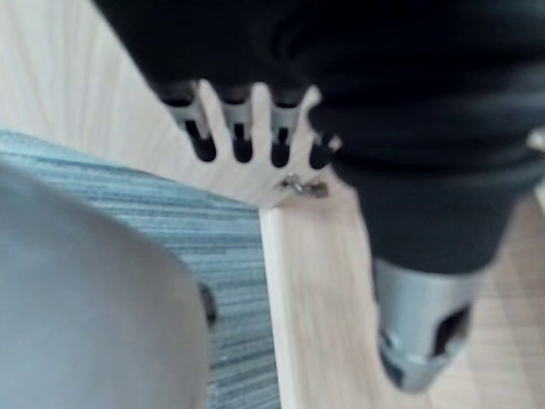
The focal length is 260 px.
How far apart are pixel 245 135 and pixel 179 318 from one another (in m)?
0.099

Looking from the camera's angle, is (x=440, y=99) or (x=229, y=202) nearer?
(x=440, y=99)

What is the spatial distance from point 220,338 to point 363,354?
0.291 metres

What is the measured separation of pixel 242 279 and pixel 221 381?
172 mm

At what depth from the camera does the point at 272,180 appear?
1.389ft

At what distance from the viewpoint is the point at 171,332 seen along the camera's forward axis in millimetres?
74

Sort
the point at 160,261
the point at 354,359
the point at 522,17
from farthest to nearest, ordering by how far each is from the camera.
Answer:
the point at 354,359 > the point at 160,261 > the point at 522,17

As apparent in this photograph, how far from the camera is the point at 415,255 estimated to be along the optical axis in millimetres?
47

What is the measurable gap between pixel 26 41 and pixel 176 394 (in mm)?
325

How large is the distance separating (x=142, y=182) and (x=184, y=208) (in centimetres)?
8.6

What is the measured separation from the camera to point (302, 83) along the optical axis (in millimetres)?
65

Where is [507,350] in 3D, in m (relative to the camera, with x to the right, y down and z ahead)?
(0.422, 0.260, 0.466)

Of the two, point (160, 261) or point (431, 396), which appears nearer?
point (160, 261)

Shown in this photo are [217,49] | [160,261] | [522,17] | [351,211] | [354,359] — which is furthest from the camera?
[351,211]

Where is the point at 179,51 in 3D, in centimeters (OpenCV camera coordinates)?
(-2.4, -3.8, 6.3)

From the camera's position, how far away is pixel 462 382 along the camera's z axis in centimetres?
51.9

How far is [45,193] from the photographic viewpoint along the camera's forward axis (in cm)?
6.5

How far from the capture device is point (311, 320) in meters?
0.497

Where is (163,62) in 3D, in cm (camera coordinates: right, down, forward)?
(-3.1, -3.9, 6.9)

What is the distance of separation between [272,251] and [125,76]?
1.241 ft

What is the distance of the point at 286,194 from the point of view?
1.539 ft

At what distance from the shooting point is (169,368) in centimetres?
7.0

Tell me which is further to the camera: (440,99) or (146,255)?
(146,255)
